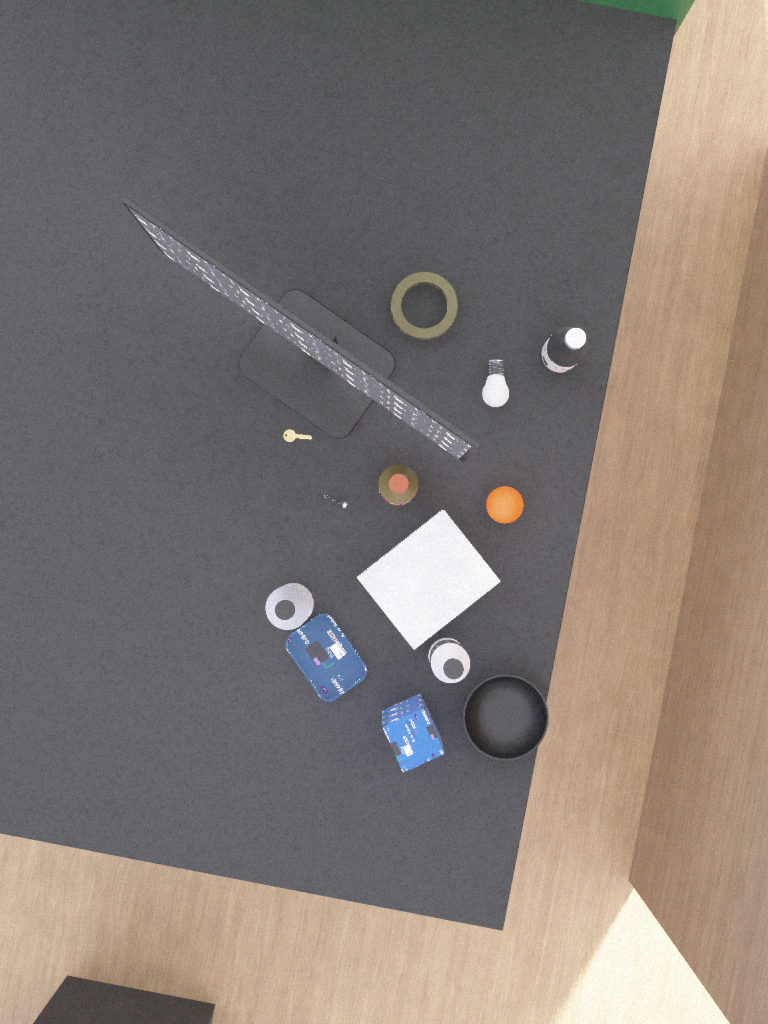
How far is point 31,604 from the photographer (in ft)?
7.809

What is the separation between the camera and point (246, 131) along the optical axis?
7.847ft

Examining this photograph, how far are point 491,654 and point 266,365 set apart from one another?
598 millimetres

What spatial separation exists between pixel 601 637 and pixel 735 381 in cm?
59.0

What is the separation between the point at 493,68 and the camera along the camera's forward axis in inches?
94.23

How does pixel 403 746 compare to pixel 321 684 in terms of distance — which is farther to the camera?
pixel 321 684

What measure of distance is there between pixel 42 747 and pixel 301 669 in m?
0.442

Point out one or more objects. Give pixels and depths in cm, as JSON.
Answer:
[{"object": "bowl", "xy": [505, 717], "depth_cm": 237.4}, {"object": "monitor", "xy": [297, 368], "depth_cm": 237.6}]

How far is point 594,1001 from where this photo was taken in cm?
301.3

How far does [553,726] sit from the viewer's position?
118.95 inches

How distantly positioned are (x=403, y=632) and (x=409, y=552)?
12.6cm

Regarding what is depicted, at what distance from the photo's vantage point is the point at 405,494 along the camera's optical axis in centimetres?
227.2

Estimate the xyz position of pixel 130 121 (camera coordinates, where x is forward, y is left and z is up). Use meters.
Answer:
(2.392, 0.416, 0.642)

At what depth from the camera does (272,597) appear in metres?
2.227

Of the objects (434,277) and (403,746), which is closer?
(403,746)

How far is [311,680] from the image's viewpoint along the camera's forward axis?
2.375 metres

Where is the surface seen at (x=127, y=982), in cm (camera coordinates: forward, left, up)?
(301.3, 53.1, -97.4)
